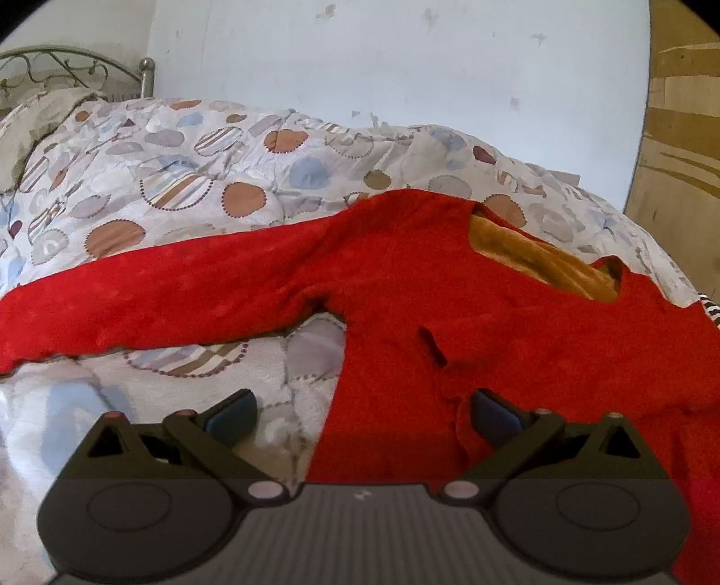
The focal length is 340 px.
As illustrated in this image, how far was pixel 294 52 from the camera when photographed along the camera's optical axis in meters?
1.031

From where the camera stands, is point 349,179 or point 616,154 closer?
point 349,179

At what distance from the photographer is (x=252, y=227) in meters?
0.301

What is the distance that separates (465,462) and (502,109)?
1.325 m

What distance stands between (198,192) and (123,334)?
0.210 m

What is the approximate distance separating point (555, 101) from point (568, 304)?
1.243 m

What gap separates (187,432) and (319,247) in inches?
7.35

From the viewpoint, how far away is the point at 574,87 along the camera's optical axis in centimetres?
89.1

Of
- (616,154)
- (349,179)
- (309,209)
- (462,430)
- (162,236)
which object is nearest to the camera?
(462,430)

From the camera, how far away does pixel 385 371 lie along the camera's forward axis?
16.0cm

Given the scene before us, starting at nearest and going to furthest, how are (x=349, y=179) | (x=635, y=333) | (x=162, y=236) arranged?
(x=635, y=333)
(x=162, y=236)
(x=349, y=179)

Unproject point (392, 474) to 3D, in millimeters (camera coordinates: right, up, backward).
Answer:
(10, -60, -114)

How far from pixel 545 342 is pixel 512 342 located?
0.025 metres

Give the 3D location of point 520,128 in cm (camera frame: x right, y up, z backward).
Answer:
(60.4, 71.1, -104.2)

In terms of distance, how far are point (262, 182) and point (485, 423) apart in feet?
1.167

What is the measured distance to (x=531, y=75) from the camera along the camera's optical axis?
3.013 ft

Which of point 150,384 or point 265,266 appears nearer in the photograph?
point 150,384

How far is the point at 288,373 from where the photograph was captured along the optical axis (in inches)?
6.68

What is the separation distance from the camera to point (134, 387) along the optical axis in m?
0.136

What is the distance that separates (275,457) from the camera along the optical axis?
12.5cm

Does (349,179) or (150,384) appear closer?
(150,384)

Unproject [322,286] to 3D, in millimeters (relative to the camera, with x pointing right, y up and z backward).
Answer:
(-26, 17, -210)

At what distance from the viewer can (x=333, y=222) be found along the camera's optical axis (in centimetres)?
26.3
